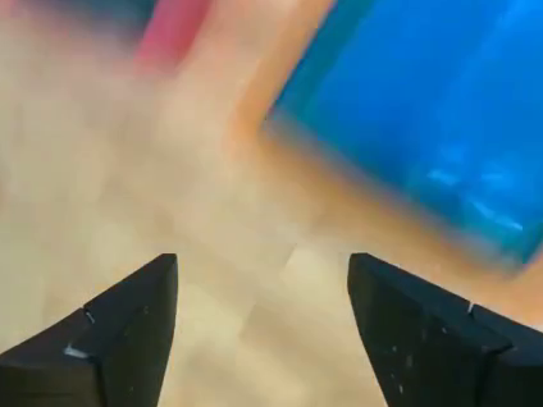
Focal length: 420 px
[request] I'd like the distance from the camera to the surface at (290, 385). Report lengths in centimeters. Answer in JSON.
[reply] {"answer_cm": 29.4}
[request] In this picture, how far from the camera is the surface at (512, 117), in centimeters? Answer in JSON.
[reply] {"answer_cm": 26.4}
[request] Checking: how far is the surface at (538, 295) from my camera right now, in centimeters? Answer in JSON.
[reply] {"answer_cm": 26.7}
[request] How far back from the lens is the surface at (204, 259), in centimeters? Answer in JSON.
[reply] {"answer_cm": 31.1}
[request] Range to the surface at (179, 77), in centimeters? Answer in JSON.
[reply] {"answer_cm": 30.9}
[request] What's the straight distance from the surface at (204, 259) over to the surface at (290, 385), in centimeters? Answer in JSON.
[reply] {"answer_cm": 10.9}
[request] Guess how far the surface at (104, 77) is from the lens. Report lengths in centimeters. Answer in JSON.
[reply] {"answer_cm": 32.3}
[request] Please tell me the depth of the surface at (64, 172) as seen from the camera. Report lengths in centimeters. Answer in JSON.
[reply] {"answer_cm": 33.5}
